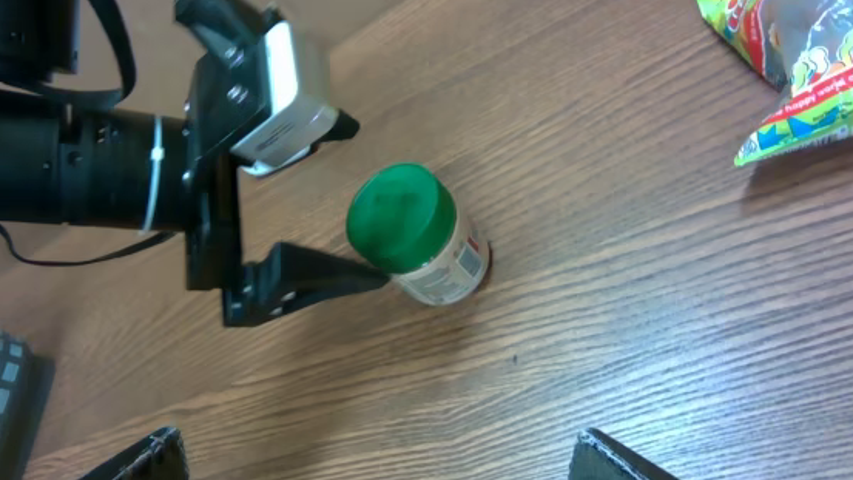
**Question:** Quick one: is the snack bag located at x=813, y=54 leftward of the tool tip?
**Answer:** No.

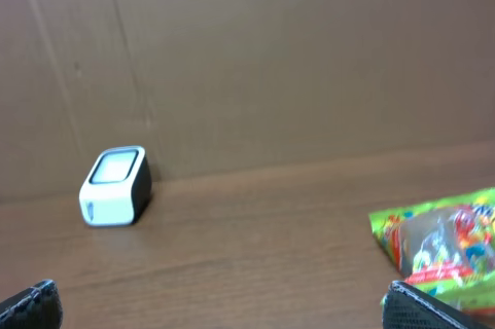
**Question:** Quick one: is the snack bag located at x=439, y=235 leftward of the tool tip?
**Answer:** No.

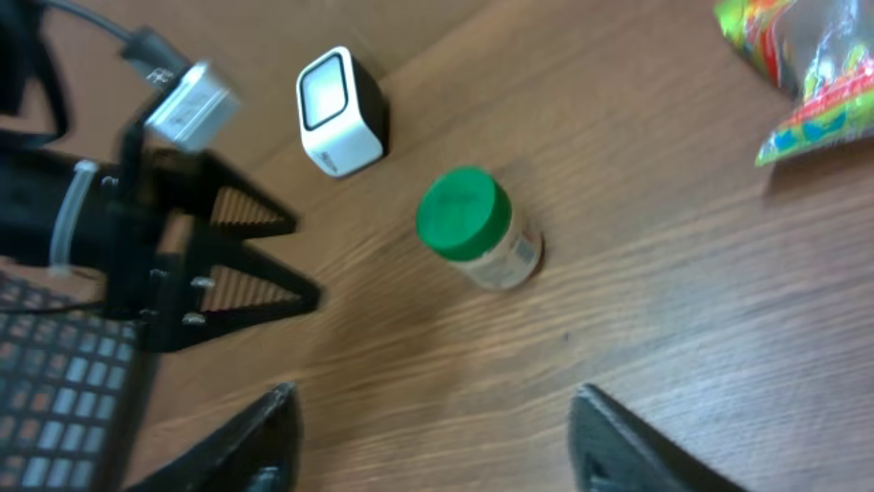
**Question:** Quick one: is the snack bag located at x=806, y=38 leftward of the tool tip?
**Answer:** No.

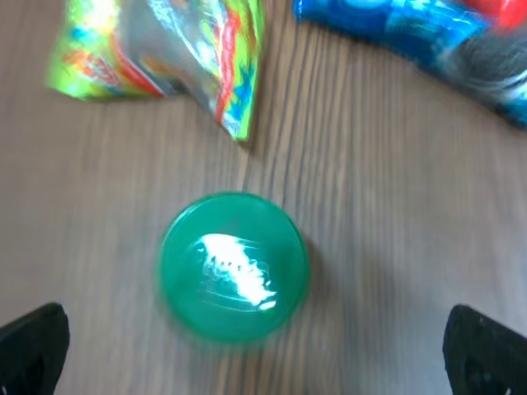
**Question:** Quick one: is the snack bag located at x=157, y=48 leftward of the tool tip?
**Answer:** Yes.

